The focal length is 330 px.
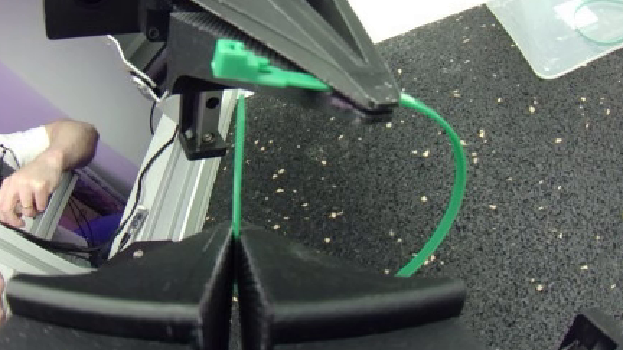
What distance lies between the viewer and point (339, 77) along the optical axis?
0.207 feet

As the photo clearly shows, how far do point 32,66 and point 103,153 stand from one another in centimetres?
54.4

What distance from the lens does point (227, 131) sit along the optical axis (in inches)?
16.58

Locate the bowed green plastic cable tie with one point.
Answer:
[251, 62]

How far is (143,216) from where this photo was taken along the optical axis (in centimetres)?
43.4

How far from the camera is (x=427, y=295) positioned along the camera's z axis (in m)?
0.04

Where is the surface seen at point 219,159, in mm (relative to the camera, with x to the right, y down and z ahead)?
(-113, -19, 396)

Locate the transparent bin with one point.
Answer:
[541,36]

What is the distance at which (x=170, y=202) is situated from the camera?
0.36 meters

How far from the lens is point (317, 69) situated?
2.56 inches

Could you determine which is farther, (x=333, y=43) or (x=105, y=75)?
(x=105, y=75)

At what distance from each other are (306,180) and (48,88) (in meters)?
1.38

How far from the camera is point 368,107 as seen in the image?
0.203 ft

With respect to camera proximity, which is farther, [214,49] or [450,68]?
[450,68]

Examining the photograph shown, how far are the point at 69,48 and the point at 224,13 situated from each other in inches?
62.03

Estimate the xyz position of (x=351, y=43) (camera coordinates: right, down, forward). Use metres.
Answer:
(0.010, -0.031, 0.074)

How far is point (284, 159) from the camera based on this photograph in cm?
33.9

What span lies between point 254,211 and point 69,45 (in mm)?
1442

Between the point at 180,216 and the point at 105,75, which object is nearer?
the point at 180,216
